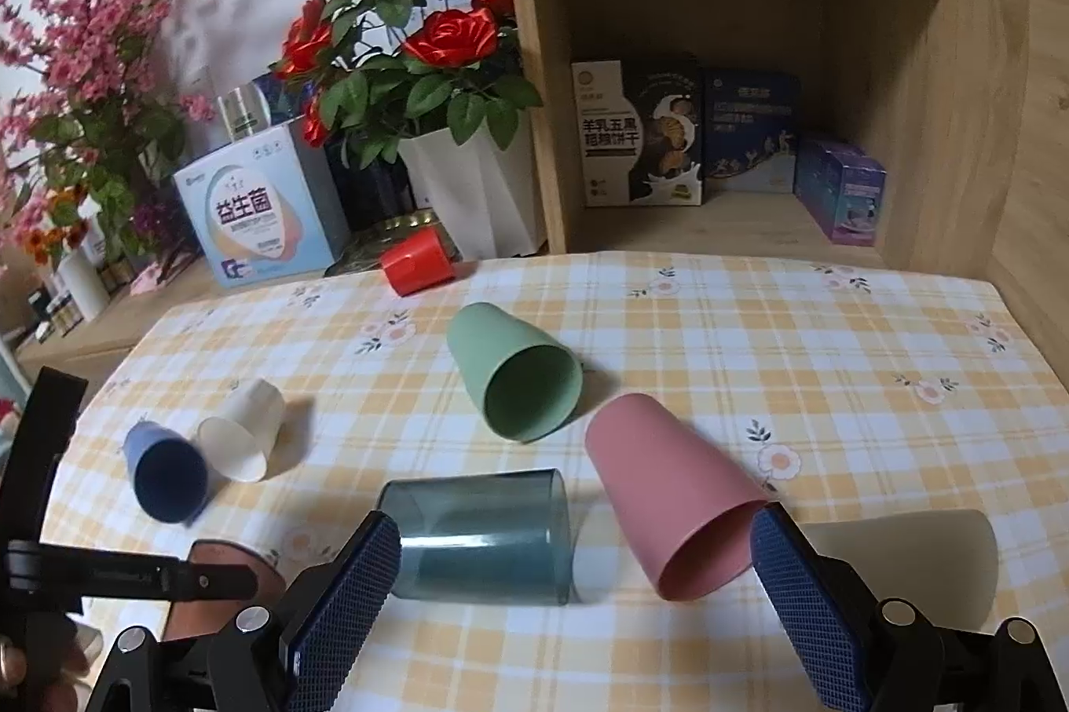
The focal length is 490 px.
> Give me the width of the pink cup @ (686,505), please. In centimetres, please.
5.9 cm
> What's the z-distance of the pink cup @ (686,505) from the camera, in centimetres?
19.7 cm
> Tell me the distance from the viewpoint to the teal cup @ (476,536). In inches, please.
7.9 in
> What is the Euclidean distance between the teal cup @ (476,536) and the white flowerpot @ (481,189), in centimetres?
39.1 cm
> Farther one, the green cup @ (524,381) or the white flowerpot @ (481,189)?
the white flowerpot
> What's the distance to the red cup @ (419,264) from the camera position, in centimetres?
46.3 cm
